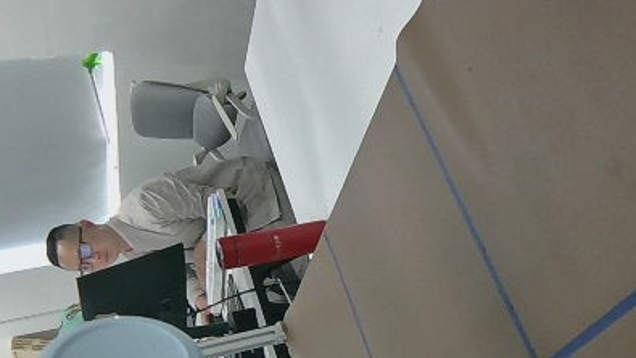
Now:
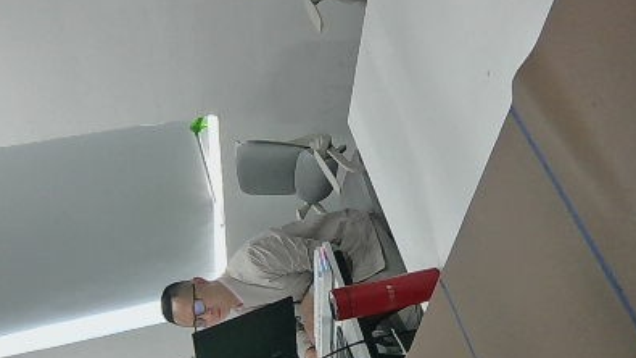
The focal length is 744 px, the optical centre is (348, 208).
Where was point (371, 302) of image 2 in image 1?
[256, 251]
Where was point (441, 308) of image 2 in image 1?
[324, 260]
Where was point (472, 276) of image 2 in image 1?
[354, 230]
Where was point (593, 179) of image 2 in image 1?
[465, 143]
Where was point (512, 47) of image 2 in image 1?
[403, 5]
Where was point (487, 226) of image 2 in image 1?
[368, 182]
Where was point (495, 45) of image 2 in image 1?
[387, 2]
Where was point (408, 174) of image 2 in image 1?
[300, 126]
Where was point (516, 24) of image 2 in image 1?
out of view
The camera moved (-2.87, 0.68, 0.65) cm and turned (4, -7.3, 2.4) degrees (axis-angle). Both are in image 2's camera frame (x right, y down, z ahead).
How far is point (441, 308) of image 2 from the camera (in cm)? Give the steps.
Match in image 1: (324, 260)
Lens distortion: small
Corrected for the turn = (324, 260) rotated by (-4, 7.3, -2.4) degrees = (423, 312)
Shift in x = 423 - 441 = -18 px
Pixels from centre = 423 - 348 = 75 px
Depth = (focal length * move right - pixels from centre * move ahead) / shift = (744 * (-2.87) - 75 * 0.65) / (-18) = (-2135.28 - 48.75) / (-18) = -2184.03 / (-18) = 121.3 cm
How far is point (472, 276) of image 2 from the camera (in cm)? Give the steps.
Match in image 1: (354, 230)
Lens distortion: small
Corrected for the turn = (354, 230) rotated by (-4, 7.3, -2.4) degrees = (452, 280)
Shift in x = 452 - 472 = -20 px
Pixels from centre = 452 - 348 = 104 px
Depth = (focal length * move right - pixels from centre * move ahead) / shift = (744 * (-2.87) - 104 * 0.65) / (-20) = (-2135.28 - 67.6) / (-20) = -2202.88 / (-20) = 110.1 cm
